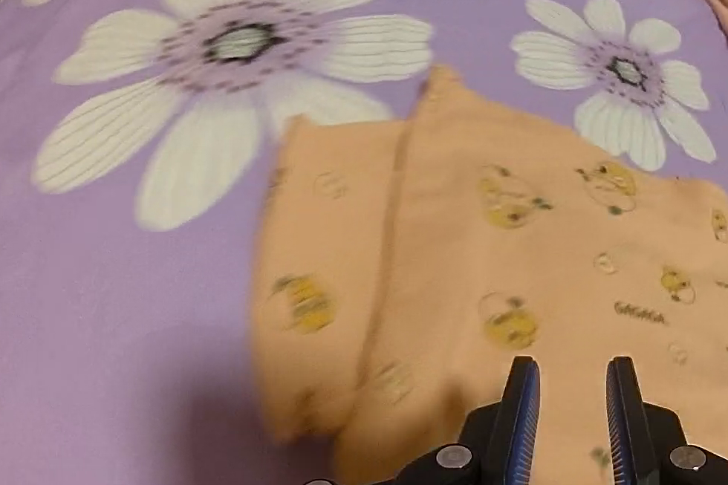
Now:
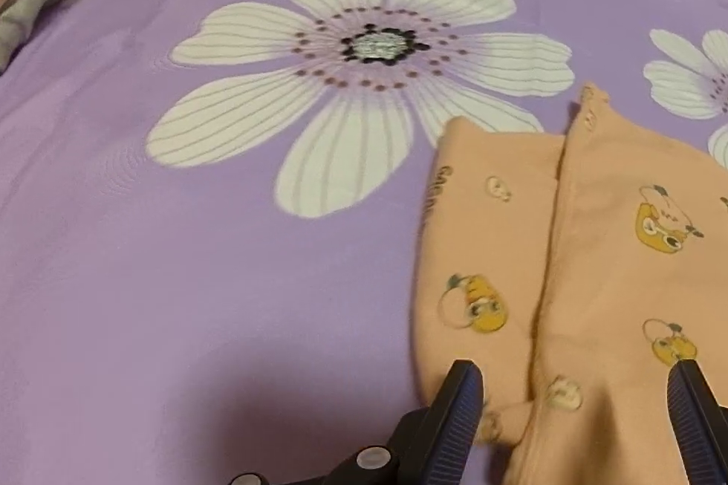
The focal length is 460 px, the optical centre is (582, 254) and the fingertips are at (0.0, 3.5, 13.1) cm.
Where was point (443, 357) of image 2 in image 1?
[274, 356]
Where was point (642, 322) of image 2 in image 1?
[478, 300]
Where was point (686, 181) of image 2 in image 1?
[538, 156]
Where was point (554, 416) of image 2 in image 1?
[382, 401]
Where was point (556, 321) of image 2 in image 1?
[388, 308]
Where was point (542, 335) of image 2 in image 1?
[376, 323]
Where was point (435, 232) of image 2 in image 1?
[267, 236]
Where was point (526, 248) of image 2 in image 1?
[360, 240]
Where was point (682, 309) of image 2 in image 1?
[521, 285]
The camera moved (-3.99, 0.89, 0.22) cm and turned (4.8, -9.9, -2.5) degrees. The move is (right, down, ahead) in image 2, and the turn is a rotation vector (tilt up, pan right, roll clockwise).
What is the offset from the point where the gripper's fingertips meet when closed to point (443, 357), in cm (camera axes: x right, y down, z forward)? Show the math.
Same point in image 1: (274, 356)
Lens distortion: too large to triangulate
Depth ≈ 14.3 cm
Right of the camera ≈ -4.5 cm
Down from the camera ≈ 3.4 cm
From the fingertips = (right, down, depth) − fingertips = (-4.5, 3.4, 14.3) − (0.0, 3.5, 13.1) = (-4.5, -0.1, 1.2) cm
Is that point where the fingertips would close? maybe
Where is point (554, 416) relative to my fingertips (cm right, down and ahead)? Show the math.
Same point in image 1: (382, 401)
Lens distortion: too large to triangulate
Depth ≈ 13.9 cm
Right of the camera ≈ -0.9 cm
Down from the camera ≈ 5.1 cm
From the fingertips = (right, down, depth) − fingertips = (-0.9, 5.1, 13.9) − (0.0, 3.5, 13.1) = (-0.9, 1.6, 0.8) cm
Is that point where the fingertips would close? no
